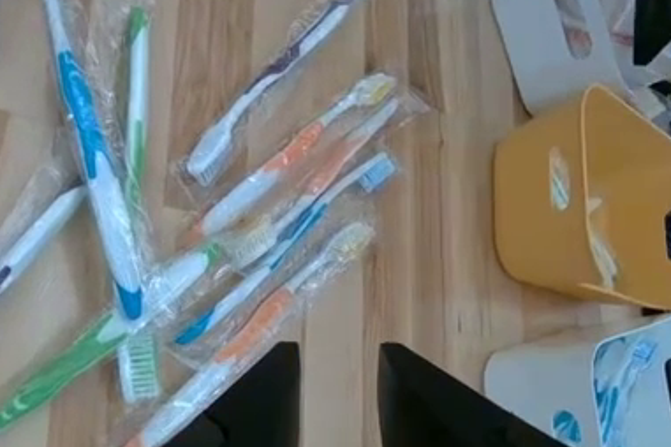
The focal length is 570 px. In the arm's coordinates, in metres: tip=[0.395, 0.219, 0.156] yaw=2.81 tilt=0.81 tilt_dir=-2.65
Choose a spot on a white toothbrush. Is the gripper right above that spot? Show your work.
White toothbrush: pixel (208, 159)
Spot straight below the gripper: (87, 374)
Error right in the picture ≈ 0.051 m
Error up in the picture ≈ 0.104 m
Picture right, in the arm's axes = (cos(yaw), sin(yaw)) = (cos(2.81), sin(2.81)) = (-0.946, 0.326)
Picture up, in the arm's axes = (-sin(yaw), cos(yaw)) = (-0.326, -0.946)
Move = error right × picture right + error up × picture up = 0.051 × (-0.946, 0.326) + 0.104 × (-0.326, -0.946) = (-0.082, -0.082) m
Target = tip + move = (0.395, 0.219) + (-0.082, -0.082) = (0.313, 0.137) m
Distance to move = √((-0.082)² + (-0.082)²) = 0.116 m
Lined up (within 0.02 m)? 0.116 ≥ 0.02, so no
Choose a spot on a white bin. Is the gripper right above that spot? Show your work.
White bin: pixel (541, 386)
Spot straight below the gripper: (87, 374)
Error right in the picture ≈ 0.285 m
Error up in the picture ≈ -0.004 m
Picture right, in the arm's axes = (cos(yaw), sin(yaw)) = (cos(2.81), sin(2.81)) = (-0.946, 0.326)
Picture up, in the arm's axes = (-sin(yaw), cos(yaw)) = (-0.326, -0.946)
Move = error right × picture right + error up × picture up = 0.285 × (-0.946, 0.326) + (-0.004) × (-0.326, -0.946) = (-0.268, 0.097) m
Target = tip + move = (0.395, 0.219) + (-0.268, 0.097) = (0.127, 0.316) m
Distance to move = √((-0.268)² + 0.097²) = 0.285 m
Lined up (within 0.02 m)? 0.285 ≥ 0.02, so no
